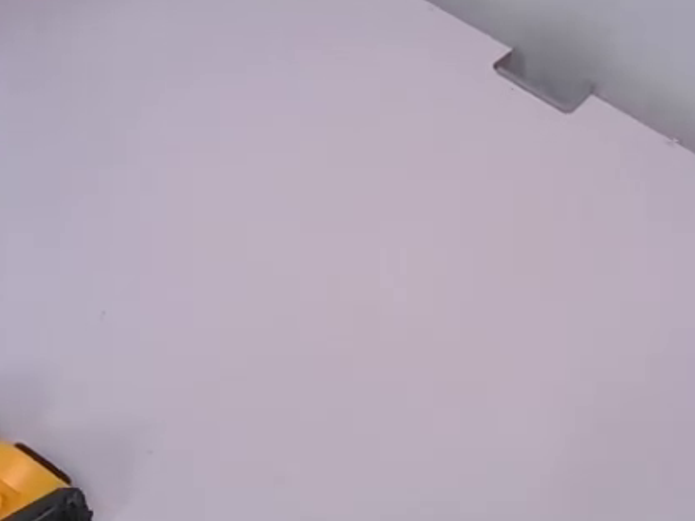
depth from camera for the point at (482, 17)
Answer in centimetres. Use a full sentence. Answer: Along the camera's viewing axis, the point at (482, 17) is 49.2 centimetres out.
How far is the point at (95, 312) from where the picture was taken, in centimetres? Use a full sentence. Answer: Along the camera's viewing axis, the point at (95, 312) is 32.0 centimetres out.
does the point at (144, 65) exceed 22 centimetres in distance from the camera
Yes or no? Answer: yes
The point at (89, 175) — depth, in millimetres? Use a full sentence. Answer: From the viewpoint of this photo, the point at (89, 175) is 371 millimetres away.
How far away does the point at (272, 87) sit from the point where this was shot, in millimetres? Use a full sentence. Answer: The camera sees the point at (272, 87) at a depth of 423 millimetres.
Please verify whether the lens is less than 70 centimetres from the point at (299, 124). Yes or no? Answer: yes
